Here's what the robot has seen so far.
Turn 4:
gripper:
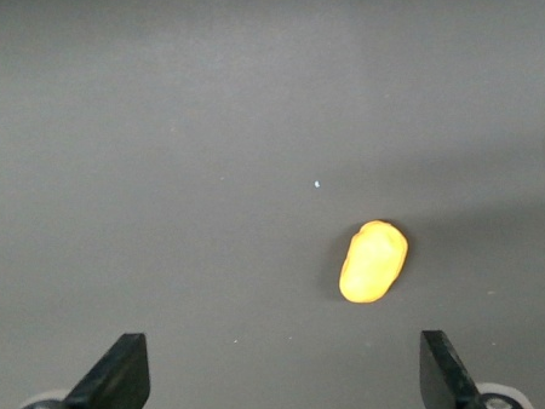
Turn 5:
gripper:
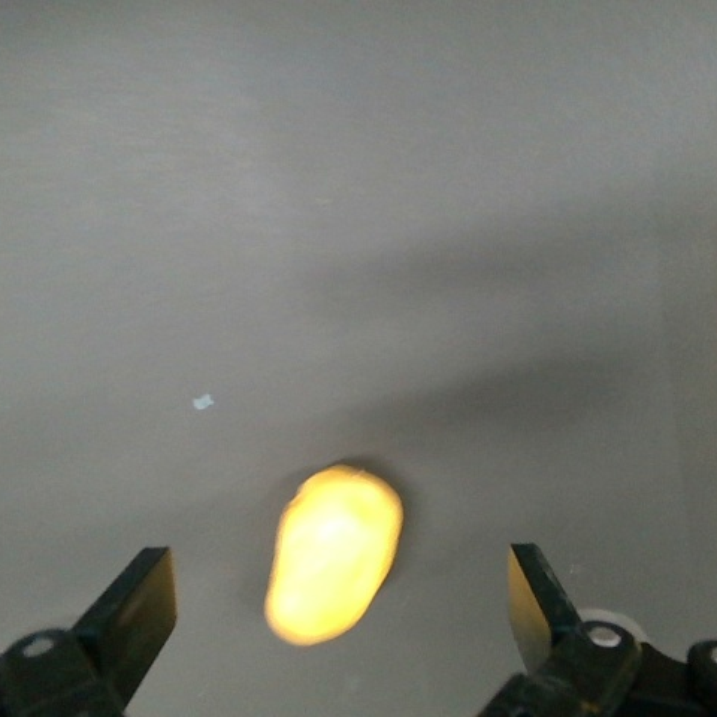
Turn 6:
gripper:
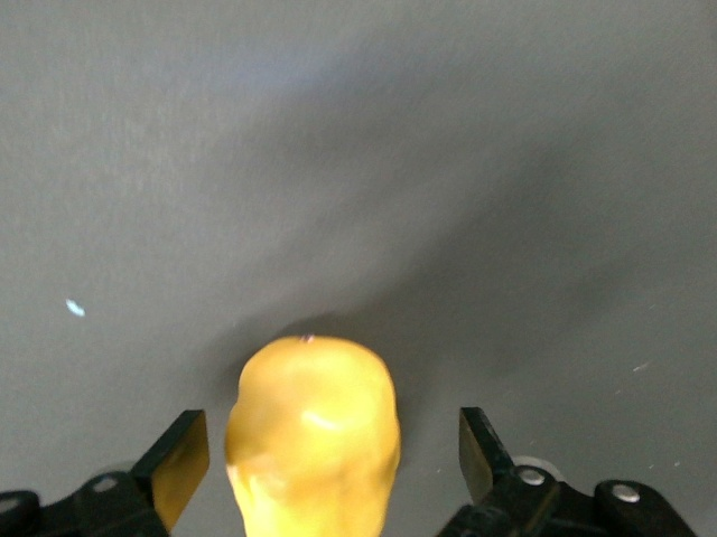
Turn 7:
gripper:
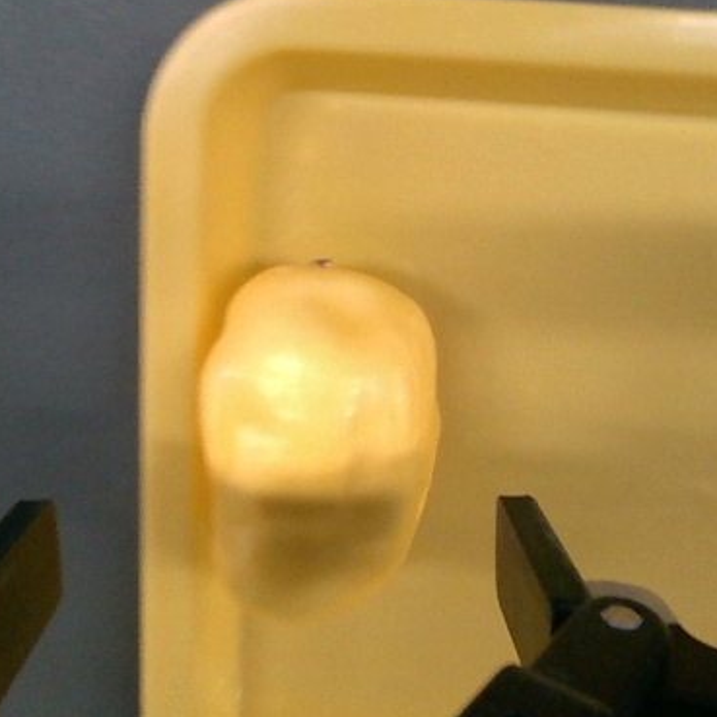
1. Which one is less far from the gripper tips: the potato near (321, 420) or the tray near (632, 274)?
potato
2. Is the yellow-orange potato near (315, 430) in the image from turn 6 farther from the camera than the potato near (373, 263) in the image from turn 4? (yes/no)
no
